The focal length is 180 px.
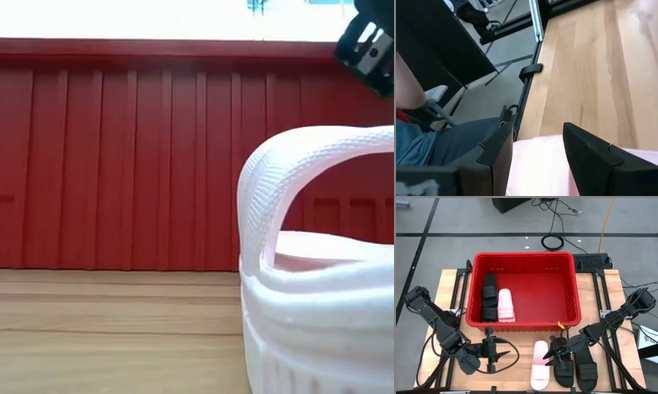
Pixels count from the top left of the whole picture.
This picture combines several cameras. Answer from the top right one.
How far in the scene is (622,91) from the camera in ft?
0.926

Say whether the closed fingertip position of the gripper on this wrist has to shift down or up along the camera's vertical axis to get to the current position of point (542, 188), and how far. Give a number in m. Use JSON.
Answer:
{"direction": "down", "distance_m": 0.079}

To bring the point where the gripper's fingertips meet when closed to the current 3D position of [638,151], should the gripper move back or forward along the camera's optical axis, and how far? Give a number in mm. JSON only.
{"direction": "forward", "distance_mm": 94}

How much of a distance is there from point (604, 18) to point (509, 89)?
1436 millimetres

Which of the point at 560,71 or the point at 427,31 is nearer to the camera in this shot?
the point at 560,71

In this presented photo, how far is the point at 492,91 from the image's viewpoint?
191.3 cm

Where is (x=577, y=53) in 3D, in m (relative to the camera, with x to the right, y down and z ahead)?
(0.110, -0.098, 0.390)

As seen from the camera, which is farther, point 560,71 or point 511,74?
point 511,74

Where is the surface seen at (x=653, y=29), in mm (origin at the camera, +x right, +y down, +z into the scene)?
(230, -125, 328)

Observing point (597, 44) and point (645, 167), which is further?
point (597, 44)

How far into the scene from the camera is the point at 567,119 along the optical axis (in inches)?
11.73

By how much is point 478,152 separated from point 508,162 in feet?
0.085

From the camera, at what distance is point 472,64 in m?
2.106

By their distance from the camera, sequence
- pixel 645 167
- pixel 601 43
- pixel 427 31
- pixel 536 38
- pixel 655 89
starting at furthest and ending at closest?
1. pixel 427 31
2. pixel 536 38
3. pixel 601 43
4. pixel 655 89
5. pixel 645 167

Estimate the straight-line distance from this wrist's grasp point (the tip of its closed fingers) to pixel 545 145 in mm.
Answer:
121

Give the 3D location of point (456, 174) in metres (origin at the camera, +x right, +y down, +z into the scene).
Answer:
(-0.014, 0.015, 0.034)

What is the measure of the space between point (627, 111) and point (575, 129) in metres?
0.203

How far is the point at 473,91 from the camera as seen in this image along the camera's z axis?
2121mm

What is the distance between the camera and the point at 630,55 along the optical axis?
31.7cm

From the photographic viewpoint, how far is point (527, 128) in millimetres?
325

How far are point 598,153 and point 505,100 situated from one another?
1.669 m

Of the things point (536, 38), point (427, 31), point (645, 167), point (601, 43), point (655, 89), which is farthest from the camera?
point (427, 31)

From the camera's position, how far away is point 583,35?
1.370ft

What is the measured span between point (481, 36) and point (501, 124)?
0.488 metres

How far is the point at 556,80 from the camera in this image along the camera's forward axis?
1.211 feet

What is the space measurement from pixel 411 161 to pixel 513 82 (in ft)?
4.456

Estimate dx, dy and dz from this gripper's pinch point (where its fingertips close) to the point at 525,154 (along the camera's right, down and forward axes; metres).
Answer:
(-0.009, 0.060, 0.137)
